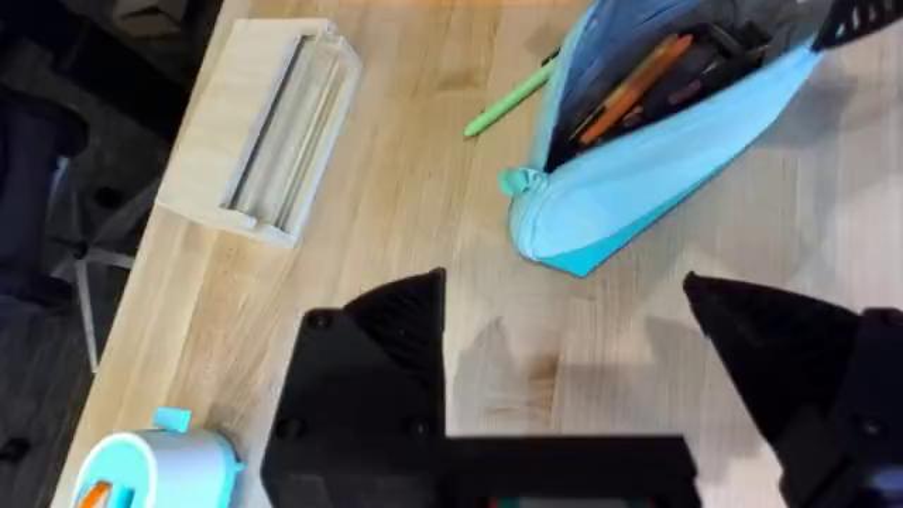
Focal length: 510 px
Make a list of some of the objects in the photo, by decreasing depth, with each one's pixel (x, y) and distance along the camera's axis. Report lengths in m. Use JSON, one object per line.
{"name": "black office chair", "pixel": [37, 136], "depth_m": 1.116}
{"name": "wooden box", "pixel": [251, 157], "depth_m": 0.425}
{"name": "green pen", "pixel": [539, 78], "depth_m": 0.413}
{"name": "orange pen", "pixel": [646, 74], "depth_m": 0.365}
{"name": "white and teal container", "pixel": [170, 464], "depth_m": 0.361}
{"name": "light blue pencil case", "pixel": [572, 218], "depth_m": 0.320}

